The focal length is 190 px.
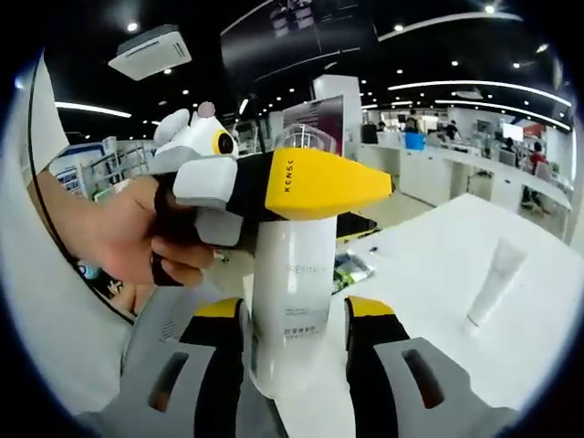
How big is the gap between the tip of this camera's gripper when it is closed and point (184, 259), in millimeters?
100

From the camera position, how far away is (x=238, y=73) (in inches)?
22.66

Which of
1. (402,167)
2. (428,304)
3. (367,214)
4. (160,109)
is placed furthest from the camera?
(160,109)

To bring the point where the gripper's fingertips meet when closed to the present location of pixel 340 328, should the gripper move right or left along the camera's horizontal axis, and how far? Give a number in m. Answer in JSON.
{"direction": "right", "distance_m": 0.072}

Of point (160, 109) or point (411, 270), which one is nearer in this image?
point (411, 270)

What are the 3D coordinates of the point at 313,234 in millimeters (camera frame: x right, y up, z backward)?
(10, -9, -93)

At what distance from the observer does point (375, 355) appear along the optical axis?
53 mm

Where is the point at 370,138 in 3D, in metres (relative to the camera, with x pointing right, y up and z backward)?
(1.441, 1.448, -3.201)

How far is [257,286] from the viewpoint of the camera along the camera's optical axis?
94 mm

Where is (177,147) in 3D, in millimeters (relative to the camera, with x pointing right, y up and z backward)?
(-90, 53, -123)

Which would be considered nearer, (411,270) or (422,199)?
(411,270)

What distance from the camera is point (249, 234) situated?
0.11 m

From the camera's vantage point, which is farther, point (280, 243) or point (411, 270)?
point (411, 270)

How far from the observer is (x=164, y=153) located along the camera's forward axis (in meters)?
0.13

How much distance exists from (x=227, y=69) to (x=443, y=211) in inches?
41.64

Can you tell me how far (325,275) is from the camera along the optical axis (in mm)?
95

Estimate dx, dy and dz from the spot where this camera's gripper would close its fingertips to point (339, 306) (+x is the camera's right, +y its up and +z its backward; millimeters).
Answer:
(79, -123, -215)

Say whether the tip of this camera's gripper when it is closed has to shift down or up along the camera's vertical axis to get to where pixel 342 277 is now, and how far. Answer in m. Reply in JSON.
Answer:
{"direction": "down", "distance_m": 0.086}

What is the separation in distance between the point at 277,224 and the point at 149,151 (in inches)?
241.29

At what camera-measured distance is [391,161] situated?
335.8cm

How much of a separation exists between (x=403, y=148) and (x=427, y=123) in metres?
3.50

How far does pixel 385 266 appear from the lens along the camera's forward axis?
1.381 feet

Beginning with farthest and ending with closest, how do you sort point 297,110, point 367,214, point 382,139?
point 382,139 > point 367,214 > point 297,110

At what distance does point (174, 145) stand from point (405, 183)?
10.350ft

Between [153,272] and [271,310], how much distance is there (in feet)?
0.39

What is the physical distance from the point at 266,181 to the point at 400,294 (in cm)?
38.6

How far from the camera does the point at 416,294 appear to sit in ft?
1.05
